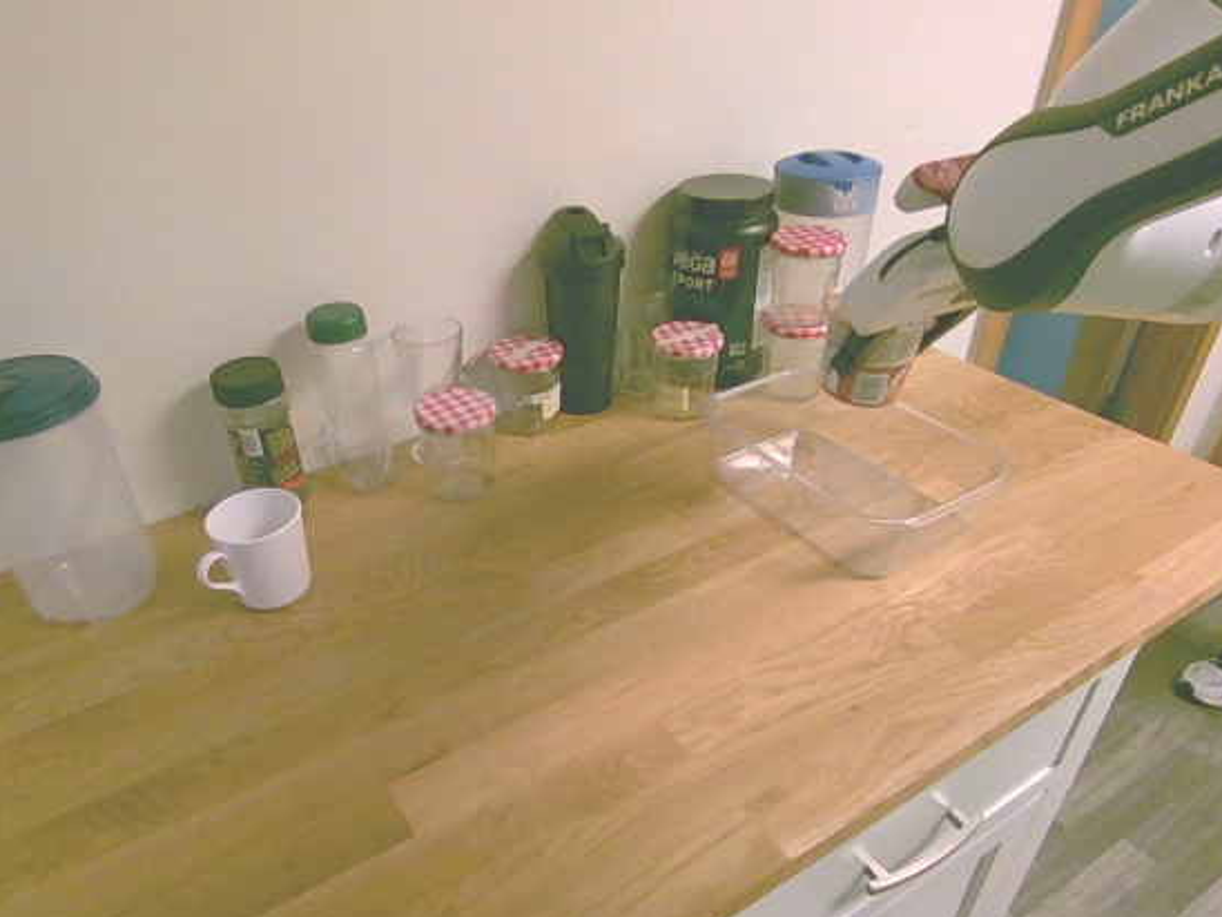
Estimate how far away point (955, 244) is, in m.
0.485
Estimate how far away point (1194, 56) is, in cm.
37.7
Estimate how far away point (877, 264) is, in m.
0.612
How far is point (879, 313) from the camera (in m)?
0.621
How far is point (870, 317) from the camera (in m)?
0.627
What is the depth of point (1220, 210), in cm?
44.7
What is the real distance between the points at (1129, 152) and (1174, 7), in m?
0.136
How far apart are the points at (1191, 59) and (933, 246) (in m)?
0.205
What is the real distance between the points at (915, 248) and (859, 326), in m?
0.069
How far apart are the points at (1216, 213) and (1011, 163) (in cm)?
10.5
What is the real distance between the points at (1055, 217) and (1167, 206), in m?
0.046
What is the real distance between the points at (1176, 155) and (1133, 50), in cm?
14.6
